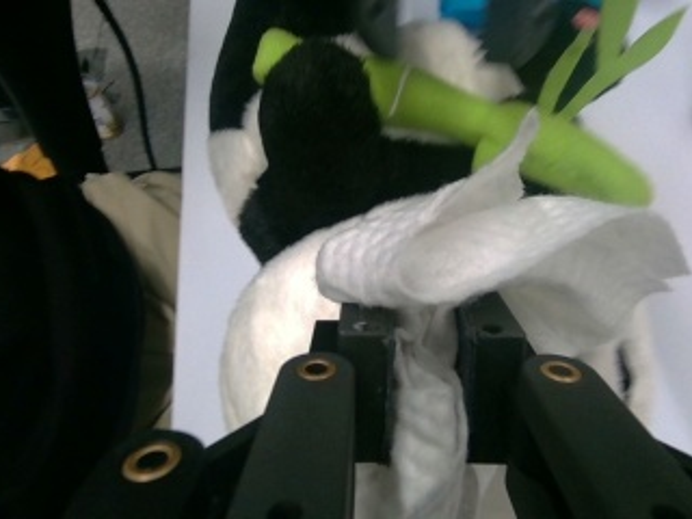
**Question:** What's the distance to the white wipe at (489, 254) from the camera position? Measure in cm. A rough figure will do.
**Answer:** roughly 9 cm

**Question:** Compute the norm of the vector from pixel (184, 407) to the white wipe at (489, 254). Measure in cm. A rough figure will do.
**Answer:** roughly 17 cm

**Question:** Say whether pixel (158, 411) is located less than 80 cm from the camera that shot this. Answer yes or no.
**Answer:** yes

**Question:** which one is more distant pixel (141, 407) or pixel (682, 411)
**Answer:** pixel (141, 407)

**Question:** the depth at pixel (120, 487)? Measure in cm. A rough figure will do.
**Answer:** roughly 5 cm

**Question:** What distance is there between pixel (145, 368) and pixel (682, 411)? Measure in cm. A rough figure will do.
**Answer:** roughly 32 cm

